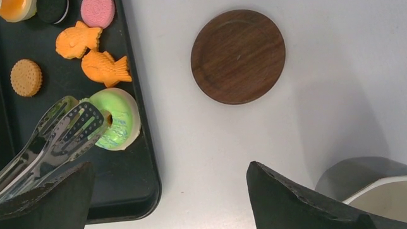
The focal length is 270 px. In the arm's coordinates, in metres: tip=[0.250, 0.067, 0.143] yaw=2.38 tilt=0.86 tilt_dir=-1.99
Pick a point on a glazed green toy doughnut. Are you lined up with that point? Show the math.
Glazed green toy doughnut: at (124, 126)
Where the gripper would land if it went straight down: (219, 139)
Gap right in the picture ~ -0.094 m
Gap up in the picture ~ 0.013 m
Picture right, in the arm's axes = (cos(yaw), sin(yaw)) = (cos(2.38), sin(2.38)) = (-0.724, 0.690)
Picture up, in the arm's axes = (-sin(yaw), cos(yaw)) = (-0.690, -0.724)
Move = gap right * picture right + gap up * picture up = -0.094 * (-0.724, 0.690) + 0.013 * (-0.690, -0.724) = (0.059, -0.074) m
Goal = tip + move = (0.250, 0.067) + (0.059, -0.074) = (0.309, -0.007) m
Length of the move = sqrt(0.059**2 + (-0.074)**2) = 0.095 m
Lined up (within 0.02 m)? 0.095 >= 0.02, so no
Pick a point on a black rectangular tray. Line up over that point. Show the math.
Black rectangular tray: at (122, 179)
Where the gripper would land if it went straight down: (219, 139)
Gap right in the picture ~ -0.114 m
Gap up in the picture ~ -0.052 m
Picture right, in the arm's axes = (cos(yaw), sin(yaw)) = (cos(2.38), sin(2.38)) = (-0.724, 0.690)
Picture up, in the arm's axes = (-sin(yaw), cos(yaw)) = (-0.690, -0.724)
Move = gap right * picture right + gap up * picture up = -0.114 * (-0.724, 0.690) + (-0.052) * (-0.690, -0.724) = (0.118, -0.041) m
Goal = tip + move = (0.250, 0.067) + (0.118, -0.041) = (0.368, 0.026) m
Length of the move = sqrt(0.118**2 + (-0.041)**2) = 0.125 m
Already lined up (within 0.02 m)? 0.125 >= 0.02, so no
